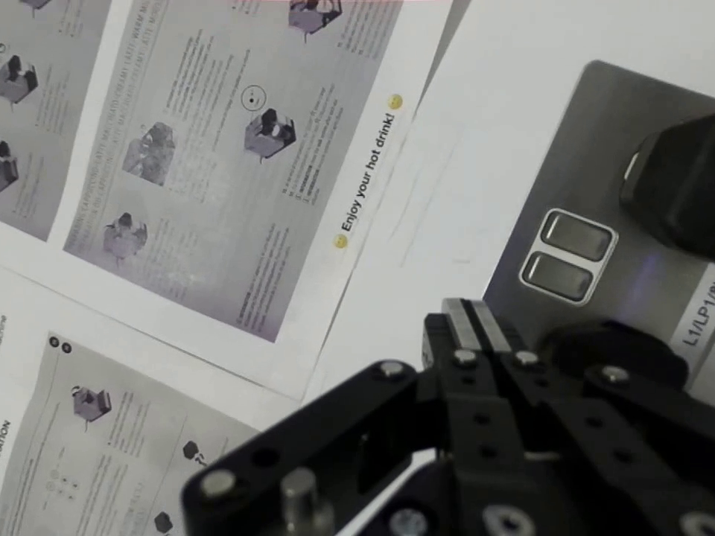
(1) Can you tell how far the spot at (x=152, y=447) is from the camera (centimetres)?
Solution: 25 cm
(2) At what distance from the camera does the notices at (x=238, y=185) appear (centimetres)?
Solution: 23 cm
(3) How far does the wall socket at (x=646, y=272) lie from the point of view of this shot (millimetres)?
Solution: 204 mm
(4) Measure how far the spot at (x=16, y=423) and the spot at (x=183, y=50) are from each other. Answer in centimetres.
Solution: 21 cm
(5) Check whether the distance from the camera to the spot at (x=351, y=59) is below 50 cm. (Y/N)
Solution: Y
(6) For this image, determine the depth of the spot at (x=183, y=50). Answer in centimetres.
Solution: 23 cm
